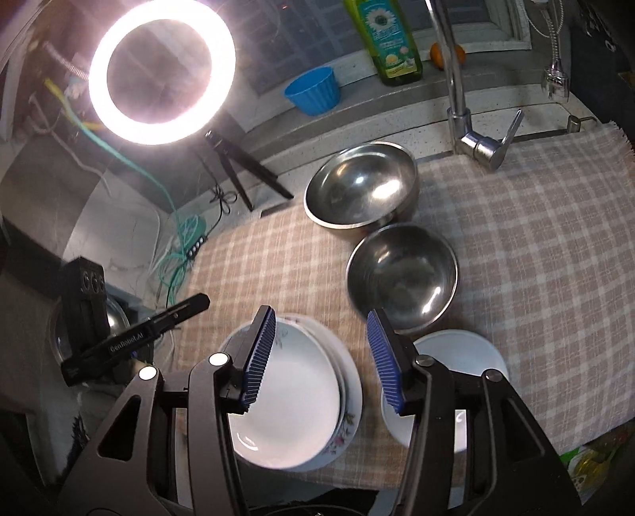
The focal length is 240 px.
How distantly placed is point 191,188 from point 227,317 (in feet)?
1.335

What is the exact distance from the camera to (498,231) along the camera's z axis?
0.769 ft

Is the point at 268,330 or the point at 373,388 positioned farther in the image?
the point at 373,388

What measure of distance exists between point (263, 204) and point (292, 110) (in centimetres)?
23.1

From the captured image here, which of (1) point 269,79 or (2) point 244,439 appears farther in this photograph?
(1) point 269,79

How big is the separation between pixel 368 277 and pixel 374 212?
90mm

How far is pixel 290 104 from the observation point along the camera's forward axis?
0.504 meters

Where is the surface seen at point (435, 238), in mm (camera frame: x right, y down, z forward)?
(112, -14, 214)

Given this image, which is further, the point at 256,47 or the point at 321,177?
the point at 256,47

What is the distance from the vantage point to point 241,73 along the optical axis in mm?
439

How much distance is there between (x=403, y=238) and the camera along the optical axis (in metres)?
0.240

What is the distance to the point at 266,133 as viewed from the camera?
1.665 feet

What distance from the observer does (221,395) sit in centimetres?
6.2

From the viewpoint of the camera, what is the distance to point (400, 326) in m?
0.223

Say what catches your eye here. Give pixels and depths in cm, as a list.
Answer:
- tap (486, 150): 24.3 cm
- flower-rimmed plate (349, 413): 21.1 cm
- white bowl (457, 361): 16.9 cm

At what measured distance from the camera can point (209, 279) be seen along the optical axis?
44.7 centimetres

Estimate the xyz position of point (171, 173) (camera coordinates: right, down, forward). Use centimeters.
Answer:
(-38.7, -21.0, 54.5)

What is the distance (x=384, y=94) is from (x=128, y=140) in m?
0.472
